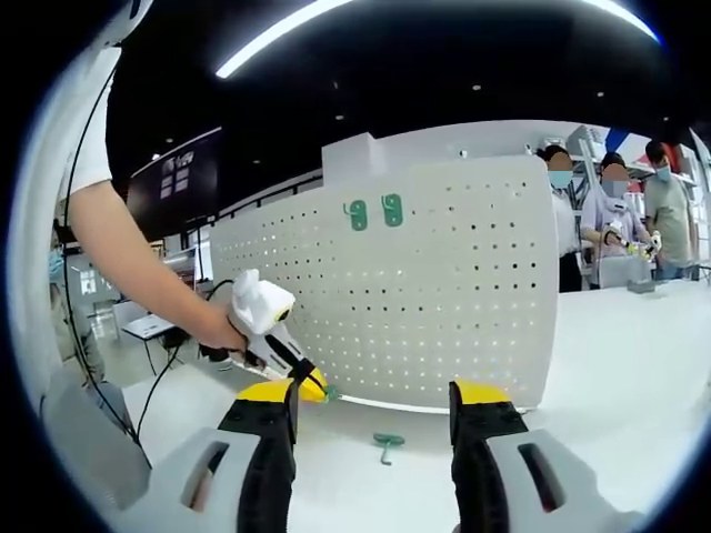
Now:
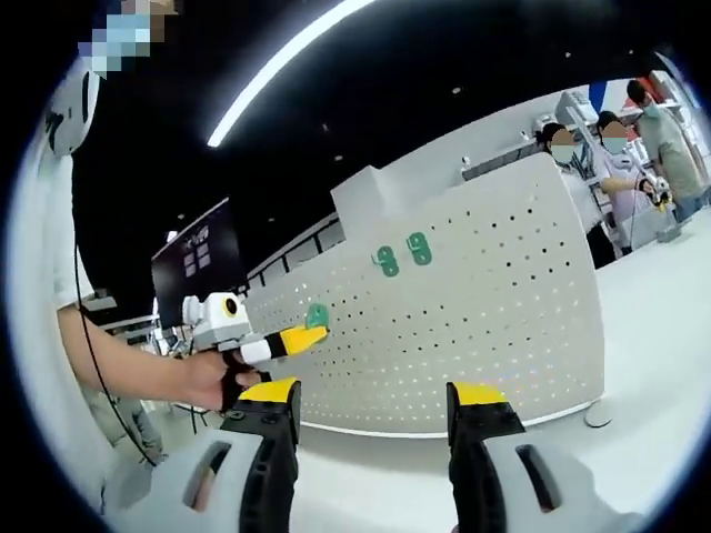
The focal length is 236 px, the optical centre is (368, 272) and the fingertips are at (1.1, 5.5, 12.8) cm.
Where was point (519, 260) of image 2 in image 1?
[486, 247]
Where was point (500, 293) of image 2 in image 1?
[460, 273]
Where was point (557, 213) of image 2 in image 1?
[535, 215]
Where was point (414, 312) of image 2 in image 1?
[372, 271]
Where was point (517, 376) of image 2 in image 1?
[457, 361]
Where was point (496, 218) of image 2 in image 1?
[474, 201]
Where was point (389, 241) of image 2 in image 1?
[364, 196]
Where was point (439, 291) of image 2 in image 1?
[402, 256]
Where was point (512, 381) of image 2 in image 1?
[451, 364]
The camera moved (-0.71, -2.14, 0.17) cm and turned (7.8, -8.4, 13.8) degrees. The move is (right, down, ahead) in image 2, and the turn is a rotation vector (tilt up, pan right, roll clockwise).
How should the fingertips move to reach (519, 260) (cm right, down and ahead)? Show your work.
Match in image 1: (486, 247)
Lens distortion: too large to triangulate
Depth by eye ≈ 24.6 cm
Right of the camera ≈ 18.5 cm
Down from the camera ≈ -1.5 cm
Offset = (right, down, depth) − fingertips = (18.5, -1.5, 24.6) − (1.1, 5.5, 12.8) = (17.4, -7.0, 11.8) cm
Between the fingers? no
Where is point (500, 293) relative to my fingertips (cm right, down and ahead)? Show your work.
Match in image 1: (460, 273)
Lens distortion: too large to triangulate
Depth by eye ≈ 26.3 cm
Right of the camera ≈ 16.7 cm
Down from the camera ≈ 2.7 cm
Offset = (right, down, depth) − fingertips = (16.7, 2.7, 26.3) − (1.1, 5.5, 12.8) = (15.6, -2.8, 13.5) cm
Between the fingers? no
